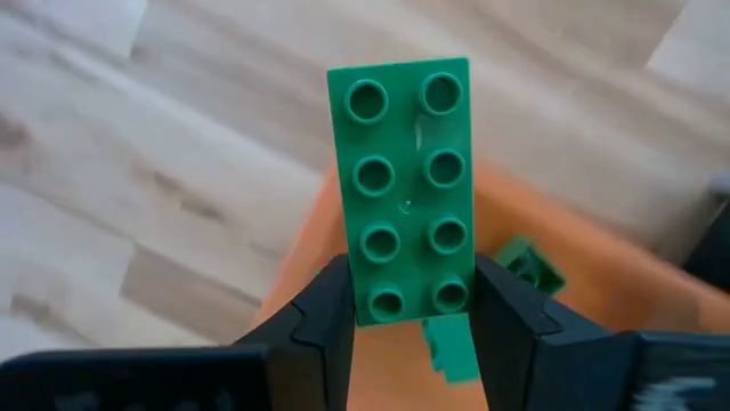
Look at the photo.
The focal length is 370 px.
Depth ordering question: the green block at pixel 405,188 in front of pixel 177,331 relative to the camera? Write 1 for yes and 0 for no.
1
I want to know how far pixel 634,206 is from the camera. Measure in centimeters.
about 21.0 centimeters
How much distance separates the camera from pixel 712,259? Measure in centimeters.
about 19.2 centimeters
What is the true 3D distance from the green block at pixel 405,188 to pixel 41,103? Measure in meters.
about 0.248 meters
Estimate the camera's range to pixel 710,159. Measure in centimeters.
about 20.3 centimeters
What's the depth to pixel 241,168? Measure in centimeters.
about 21.7 centimeters
